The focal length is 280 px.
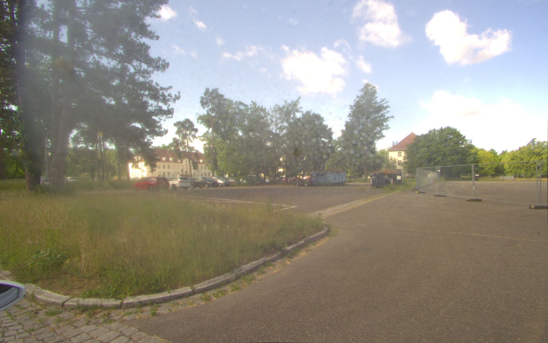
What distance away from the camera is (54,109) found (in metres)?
19.0

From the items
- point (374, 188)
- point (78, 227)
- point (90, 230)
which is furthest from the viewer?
point (374, 188)

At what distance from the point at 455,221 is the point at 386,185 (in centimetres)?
2138

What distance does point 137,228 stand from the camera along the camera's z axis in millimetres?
6515

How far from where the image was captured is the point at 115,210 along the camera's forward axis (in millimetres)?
7392

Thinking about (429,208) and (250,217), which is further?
(429,208)

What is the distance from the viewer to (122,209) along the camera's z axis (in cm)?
796

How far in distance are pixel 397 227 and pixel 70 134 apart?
808 inches

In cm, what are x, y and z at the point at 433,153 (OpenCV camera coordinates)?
(3892, -551, 6874)

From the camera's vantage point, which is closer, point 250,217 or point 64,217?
point 64,217

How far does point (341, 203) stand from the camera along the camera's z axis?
51.0ft

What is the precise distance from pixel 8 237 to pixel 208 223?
399 cm

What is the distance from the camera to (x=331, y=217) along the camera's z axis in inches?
407

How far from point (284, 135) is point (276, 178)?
661 centimetres

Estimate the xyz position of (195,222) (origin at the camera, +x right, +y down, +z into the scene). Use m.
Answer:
(-1.69, 0.93, 5.98)

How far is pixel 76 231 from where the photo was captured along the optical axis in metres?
5.50

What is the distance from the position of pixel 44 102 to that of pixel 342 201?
74.5 ft

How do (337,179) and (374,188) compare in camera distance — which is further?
(337,179)

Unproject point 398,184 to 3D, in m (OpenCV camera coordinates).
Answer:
(12.81, 0.74, 28.89)

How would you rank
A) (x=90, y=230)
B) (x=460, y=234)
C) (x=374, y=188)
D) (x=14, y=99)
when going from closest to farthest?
(x=90, y=230) → (x=460, y=234) → (x=14, y=99) → (x=374, y=188)

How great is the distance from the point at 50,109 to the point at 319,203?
2146 centimetres

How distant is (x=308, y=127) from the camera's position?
33687 mm

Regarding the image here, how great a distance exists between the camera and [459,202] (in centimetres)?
1518
